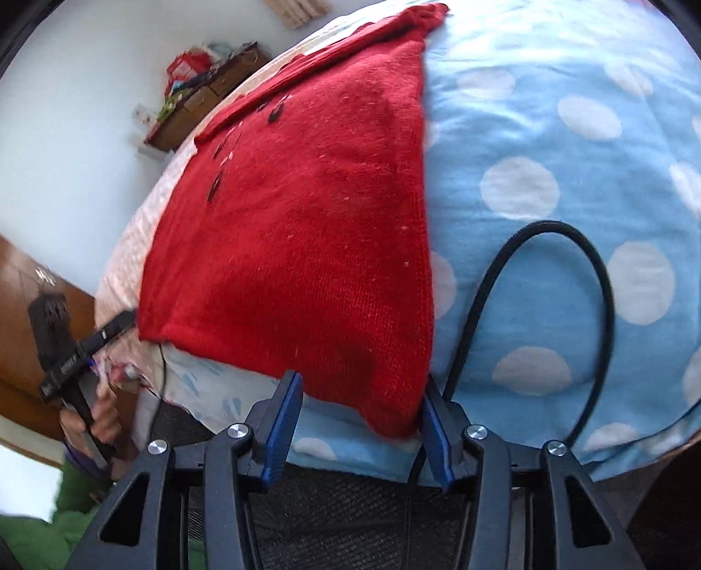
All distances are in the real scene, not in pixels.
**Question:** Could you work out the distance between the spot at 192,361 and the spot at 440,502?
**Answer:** 0.223 m.

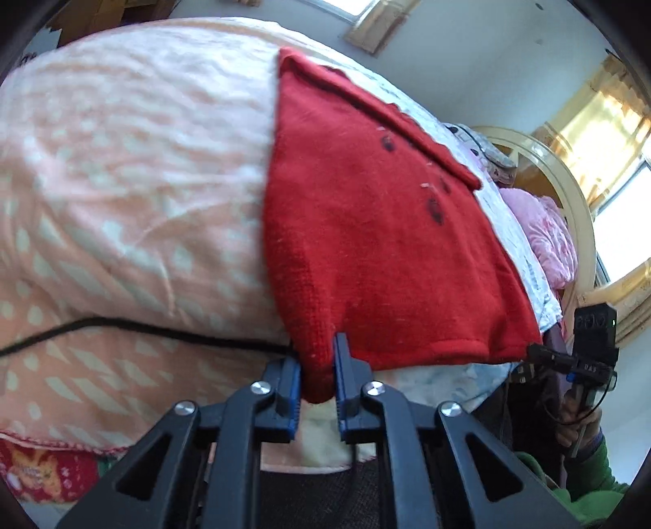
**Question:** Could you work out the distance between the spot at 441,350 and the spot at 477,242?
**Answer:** 0.174 m.

